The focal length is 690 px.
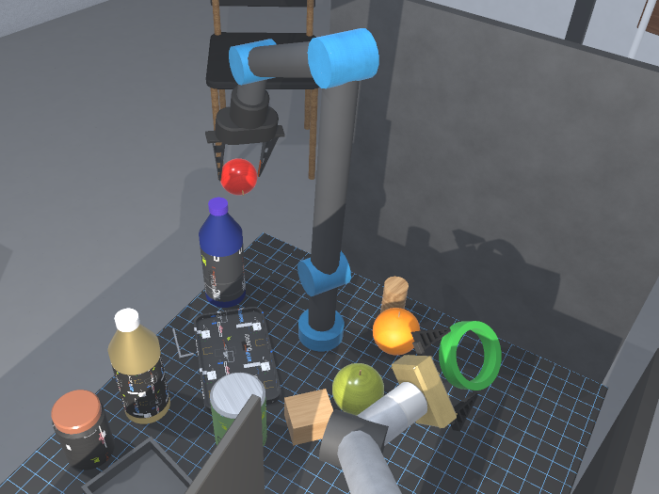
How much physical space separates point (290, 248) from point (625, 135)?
60.7 centimetres

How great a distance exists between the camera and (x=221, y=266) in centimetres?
111.0

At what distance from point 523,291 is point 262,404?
0.685m

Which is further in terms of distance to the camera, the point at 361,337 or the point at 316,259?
the point at 361,337

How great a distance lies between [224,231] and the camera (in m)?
1.077

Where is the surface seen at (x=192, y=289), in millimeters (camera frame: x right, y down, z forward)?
(-482, 149, 2427)

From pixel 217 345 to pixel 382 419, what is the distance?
1.170 ft

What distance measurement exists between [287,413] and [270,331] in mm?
186

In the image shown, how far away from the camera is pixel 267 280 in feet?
4.029

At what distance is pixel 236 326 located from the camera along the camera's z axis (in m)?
1.144

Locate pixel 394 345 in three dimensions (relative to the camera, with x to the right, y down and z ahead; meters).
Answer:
(0.102, 0.155, 1.076)

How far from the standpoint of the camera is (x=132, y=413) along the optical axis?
38.98 inches

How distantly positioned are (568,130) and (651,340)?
1.496 meters

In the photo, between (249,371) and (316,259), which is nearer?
(316,259)

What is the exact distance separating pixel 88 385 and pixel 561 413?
1538 millimetres

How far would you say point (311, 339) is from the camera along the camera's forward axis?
3.596ft

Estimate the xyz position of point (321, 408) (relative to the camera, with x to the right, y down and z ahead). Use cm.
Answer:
(-1.2, 23.2, 98.5)

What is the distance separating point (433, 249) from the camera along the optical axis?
1450 millimetres

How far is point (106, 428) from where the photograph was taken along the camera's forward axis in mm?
928

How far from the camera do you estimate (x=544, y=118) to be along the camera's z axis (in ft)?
3.757
